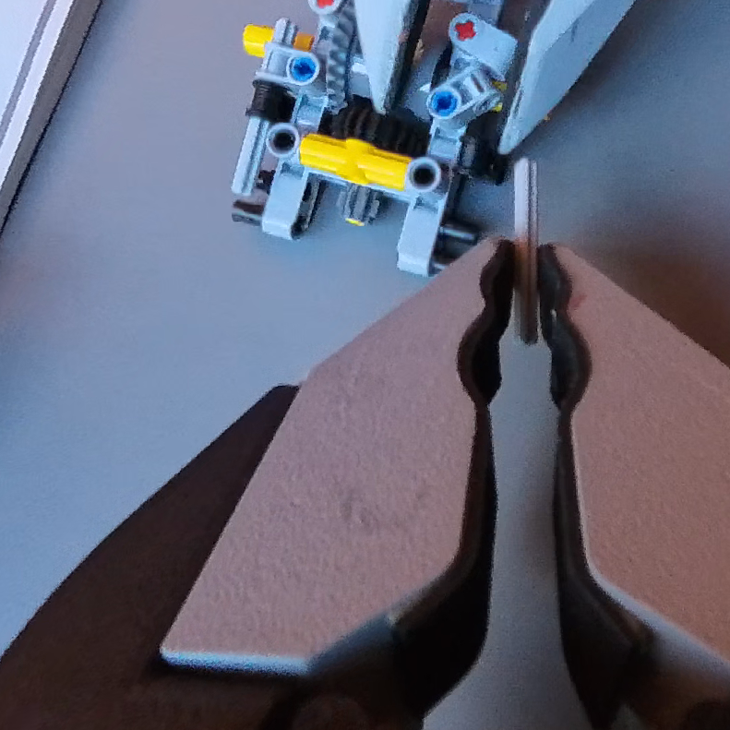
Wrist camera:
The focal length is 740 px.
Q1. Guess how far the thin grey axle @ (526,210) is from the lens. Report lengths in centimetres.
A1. 14.2cm

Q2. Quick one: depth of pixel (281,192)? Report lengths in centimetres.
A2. 17.4cm

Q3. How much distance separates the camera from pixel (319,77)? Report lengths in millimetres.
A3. 162mm

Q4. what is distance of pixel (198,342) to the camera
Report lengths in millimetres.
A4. 179mm

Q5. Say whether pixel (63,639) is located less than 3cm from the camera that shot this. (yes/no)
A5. No

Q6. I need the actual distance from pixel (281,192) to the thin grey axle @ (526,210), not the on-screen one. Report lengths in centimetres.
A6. 6.0cm

